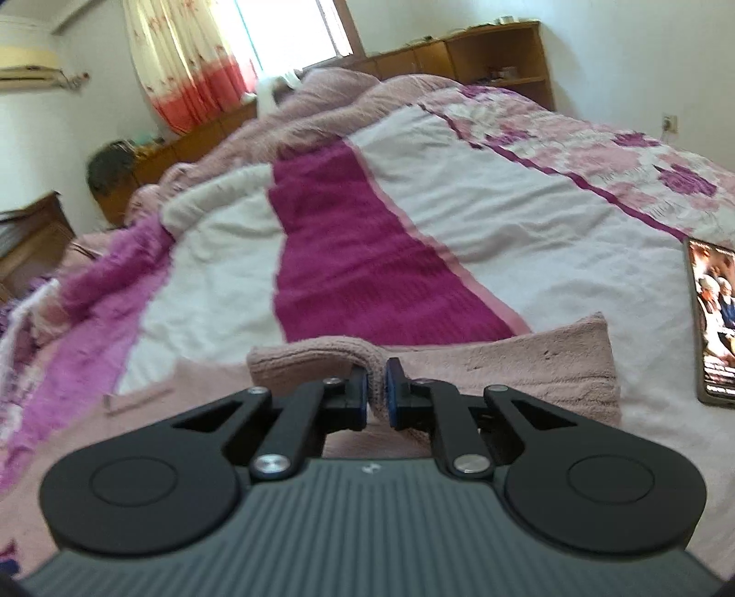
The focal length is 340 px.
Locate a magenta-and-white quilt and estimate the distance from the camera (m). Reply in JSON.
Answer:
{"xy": [367, 256], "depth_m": 0.383}

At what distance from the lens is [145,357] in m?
0.401

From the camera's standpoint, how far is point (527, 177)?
0.405 m

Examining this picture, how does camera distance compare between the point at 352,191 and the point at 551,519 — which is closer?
the point at 551,519

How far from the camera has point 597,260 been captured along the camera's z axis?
26.0cm

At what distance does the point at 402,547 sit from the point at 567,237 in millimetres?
334

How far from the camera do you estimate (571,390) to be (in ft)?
0.493

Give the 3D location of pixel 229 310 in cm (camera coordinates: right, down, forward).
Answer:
(-18.4, 3.4, 40.9)

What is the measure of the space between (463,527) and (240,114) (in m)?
2.455

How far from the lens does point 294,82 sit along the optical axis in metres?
1.923

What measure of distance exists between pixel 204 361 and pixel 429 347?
9.81 inches

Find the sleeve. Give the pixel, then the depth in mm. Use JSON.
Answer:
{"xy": [367, 356], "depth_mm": 131}

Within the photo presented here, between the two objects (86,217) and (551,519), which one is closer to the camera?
(551,519)

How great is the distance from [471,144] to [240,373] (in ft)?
1.733

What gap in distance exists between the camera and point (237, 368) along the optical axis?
1.028ft

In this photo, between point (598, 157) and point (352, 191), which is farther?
point (352, 191)

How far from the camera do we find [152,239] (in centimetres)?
66.8

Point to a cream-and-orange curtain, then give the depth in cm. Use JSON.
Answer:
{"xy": [183, 64], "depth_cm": 184.0}

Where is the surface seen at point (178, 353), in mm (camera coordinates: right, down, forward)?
(-248, 89, 377)

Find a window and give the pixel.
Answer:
(294, 27)

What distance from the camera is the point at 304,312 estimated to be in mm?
348
